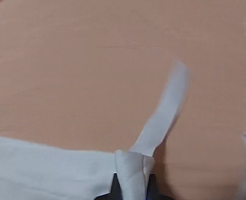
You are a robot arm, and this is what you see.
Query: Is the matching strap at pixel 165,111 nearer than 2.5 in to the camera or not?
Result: no
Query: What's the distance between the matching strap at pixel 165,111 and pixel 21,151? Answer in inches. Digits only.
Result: 5.2
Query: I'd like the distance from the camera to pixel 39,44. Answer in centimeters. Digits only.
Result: 25.7
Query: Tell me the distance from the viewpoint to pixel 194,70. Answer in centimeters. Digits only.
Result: 15.8
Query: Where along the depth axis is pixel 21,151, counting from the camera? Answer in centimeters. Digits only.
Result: 16.7
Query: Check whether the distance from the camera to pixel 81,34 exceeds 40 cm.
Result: no
